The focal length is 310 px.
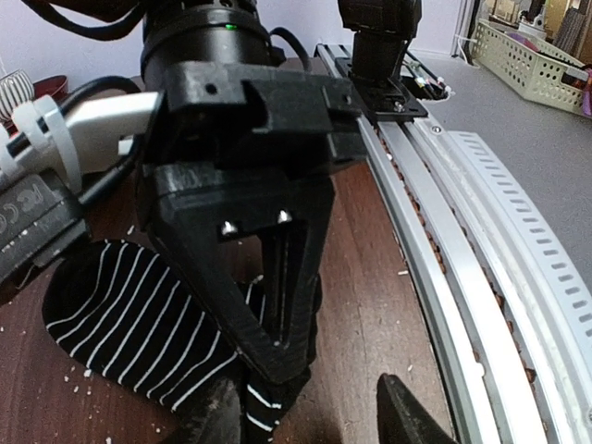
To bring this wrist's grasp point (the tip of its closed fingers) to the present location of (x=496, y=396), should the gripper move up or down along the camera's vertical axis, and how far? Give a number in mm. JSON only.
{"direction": "down", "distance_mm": 32}

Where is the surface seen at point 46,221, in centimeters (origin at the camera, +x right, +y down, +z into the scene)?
(-7.2, -0.3, 6.7)

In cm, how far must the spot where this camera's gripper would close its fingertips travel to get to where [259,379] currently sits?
2.5

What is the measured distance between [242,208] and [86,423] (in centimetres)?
13.9

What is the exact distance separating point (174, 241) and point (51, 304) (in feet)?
0.45

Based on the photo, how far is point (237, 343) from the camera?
0.334 feet

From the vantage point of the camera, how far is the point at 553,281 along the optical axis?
0.537ft

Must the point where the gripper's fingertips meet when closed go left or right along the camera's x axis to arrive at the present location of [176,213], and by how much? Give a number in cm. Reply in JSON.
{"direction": "left", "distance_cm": 3.8}

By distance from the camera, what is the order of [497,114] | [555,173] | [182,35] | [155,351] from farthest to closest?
[497,114], [555,173], [155,351], [182,35]

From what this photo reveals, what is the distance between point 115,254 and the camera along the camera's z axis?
16.8 cm

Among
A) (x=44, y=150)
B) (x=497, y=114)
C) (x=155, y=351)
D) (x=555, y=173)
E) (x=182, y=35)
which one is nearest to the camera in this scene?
(x=44, y=150)

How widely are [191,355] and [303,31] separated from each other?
1.818 ft

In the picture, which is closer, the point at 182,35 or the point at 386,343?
the point at 182,35

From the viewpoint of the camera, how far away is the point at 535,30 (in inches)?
28.81

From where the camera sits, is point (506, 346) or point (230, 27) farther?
point (506, 346)

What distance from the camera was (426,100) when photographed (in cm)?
33.7

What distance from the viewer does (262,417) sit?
4.07 inches

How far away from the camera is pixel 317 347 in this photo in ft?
0.48

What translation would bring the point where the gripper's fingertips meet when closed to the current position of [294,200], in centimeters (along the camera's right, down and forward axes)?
(-0.4, -6.3, 1.5)

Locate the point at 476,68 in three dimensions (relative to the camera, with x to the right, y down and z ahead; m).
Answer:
(0.323, -0.302, 0.467)

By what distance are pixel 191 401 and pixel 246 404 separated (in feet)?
0.11

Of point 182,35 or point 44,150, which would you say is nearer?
point 44,150

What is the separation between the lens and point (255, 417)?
103 millimetres

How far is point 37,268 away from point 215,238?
0.06 metres

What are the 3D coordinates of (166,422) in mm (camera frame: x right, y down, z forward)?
(-64, 90, 117)

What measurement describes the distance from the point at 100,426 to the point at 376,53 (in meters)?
0.40

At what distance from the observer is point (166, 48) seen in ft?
0.32
